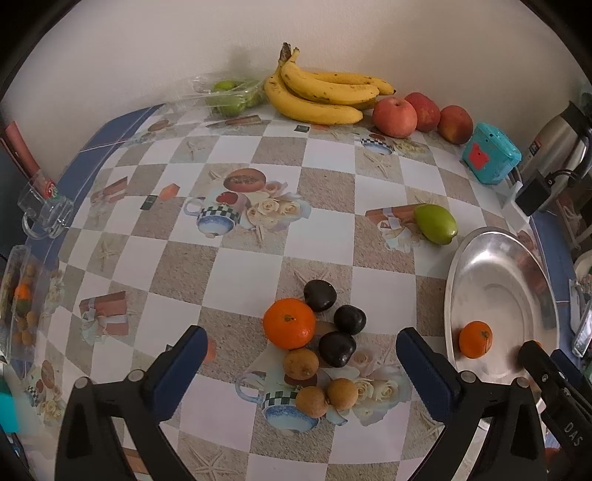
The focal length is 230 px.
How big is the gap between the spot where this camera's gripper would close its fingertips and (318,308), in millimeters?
49

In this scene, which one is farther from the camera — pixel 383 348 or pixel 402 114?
pixel 402 114

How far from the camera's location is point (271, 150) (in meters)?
0.276

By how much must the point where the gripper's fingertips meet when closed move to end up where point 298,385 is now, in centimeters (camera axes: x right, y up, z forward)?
(-0.1, -6.6, 3.3)

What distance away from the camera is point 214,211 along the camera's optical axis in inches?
9.25

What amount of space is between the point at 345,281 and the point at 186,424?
7.72 inches

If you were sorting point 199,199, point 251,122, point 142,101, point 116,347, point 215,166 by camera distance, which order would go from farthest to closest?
point 142,101, point 251,122, point 215,166, point 199,199, point 116,347

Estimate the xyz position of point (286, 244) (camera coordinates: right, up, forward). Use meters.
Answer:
(-0.013, 0.016, 0.219)

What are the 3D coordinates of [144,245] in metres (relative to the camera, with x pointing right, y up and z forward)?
(-0.178, 0.018, 0.217)

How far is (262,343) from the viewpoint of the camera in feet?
0.587

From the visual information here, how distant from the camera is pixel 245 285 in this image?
201 millimetres

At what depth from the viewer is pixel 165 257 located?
211mm

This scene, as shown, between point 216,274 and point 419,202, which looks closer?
point 216,274

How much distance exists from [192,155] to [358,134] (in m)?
0.248

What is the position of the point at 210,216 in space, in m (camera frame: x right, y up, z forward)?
(-0.098, 0.049, 0.233)

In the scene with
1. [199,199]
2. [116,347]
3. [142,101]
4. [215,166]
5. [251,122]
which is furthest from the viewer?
[142,101]

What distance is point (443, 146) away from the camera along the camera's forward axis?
0.309 meters

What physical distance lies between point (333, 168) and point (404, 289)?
16.5cm

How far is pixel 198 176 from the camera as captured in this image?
260mm

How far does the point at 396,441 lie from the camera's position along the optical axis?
0.138m

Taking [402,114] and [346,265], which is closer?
[346,265]

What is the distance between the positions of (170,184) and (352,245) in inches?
9.61

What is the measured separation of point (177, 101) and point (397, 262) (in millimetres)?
421

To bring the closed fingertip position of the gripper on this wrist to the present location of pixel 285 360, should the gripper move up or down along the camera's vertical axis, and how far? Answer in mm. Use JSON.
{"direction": "down", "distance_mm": 39}

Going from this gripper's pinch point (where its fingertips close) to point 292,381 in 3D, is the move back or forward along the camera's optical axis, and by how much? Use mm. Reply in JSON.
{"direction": "forward", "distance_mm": 34}

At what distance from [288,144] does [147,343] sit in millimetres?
292

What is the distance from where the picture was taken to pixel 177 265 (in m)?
0.207
